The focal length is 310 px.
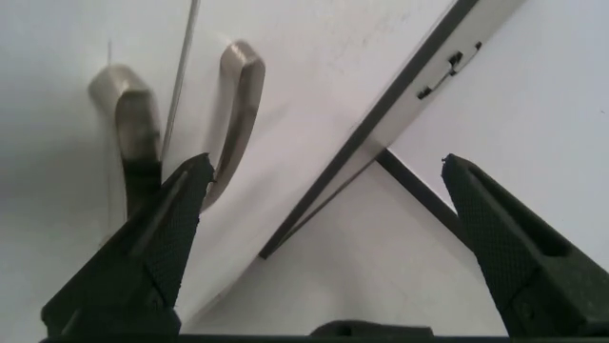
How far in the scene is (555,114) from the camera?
3.073 feet

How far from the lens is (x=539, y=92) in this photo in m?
0.92

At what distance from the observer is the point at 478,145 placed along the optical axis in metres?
1.10

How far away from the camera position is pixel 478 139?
1.09m
